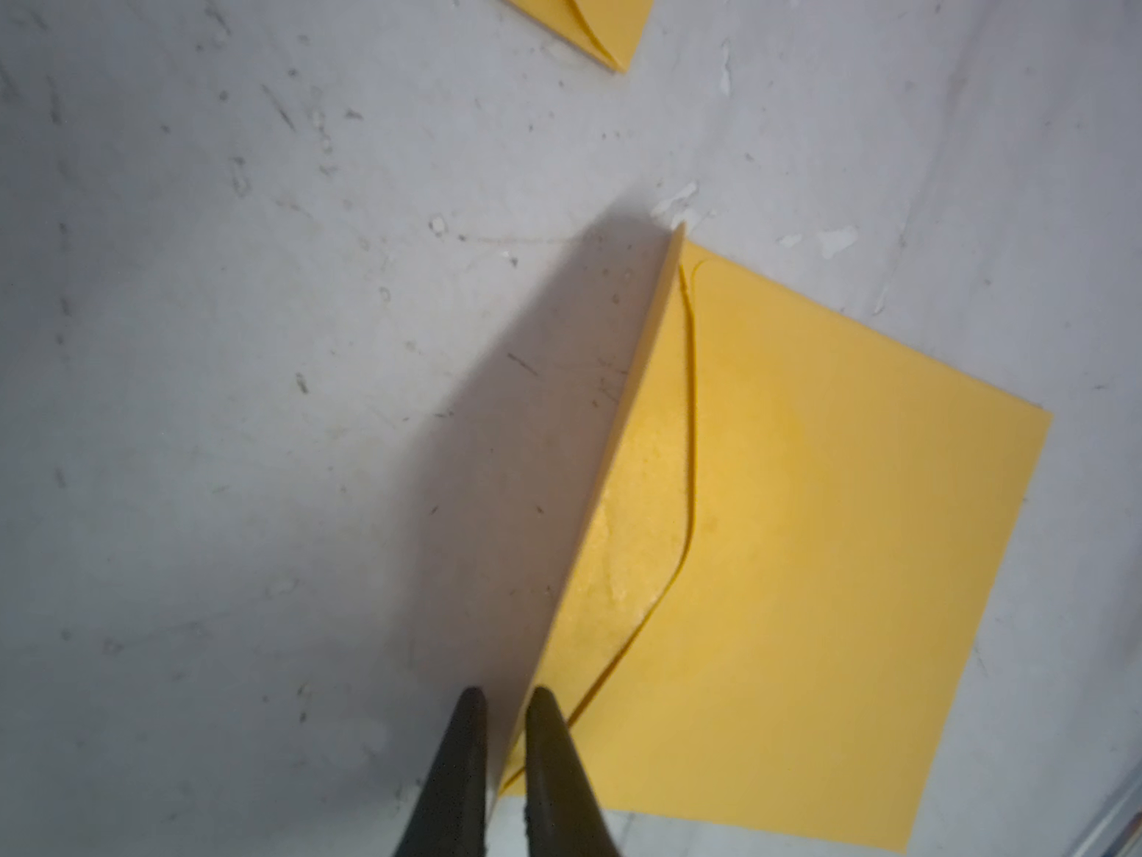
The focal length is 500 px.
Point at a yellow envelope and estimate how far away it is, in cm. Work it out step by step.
Position in the image: (815, 476)
Endpoints: (696, 819), (863, 325)
Apparent size = √((863 - 696)² + (819 - 325)²) = 521 px
True size ≈ 11.0 cm
Distance = focal length × true size / apparent size = 500 × 11.0 / 521 = 10.6 cm
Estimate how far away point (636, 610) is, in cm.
10.3
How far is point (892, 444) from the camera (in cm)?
11.3
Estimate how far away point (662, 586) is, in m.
0.104
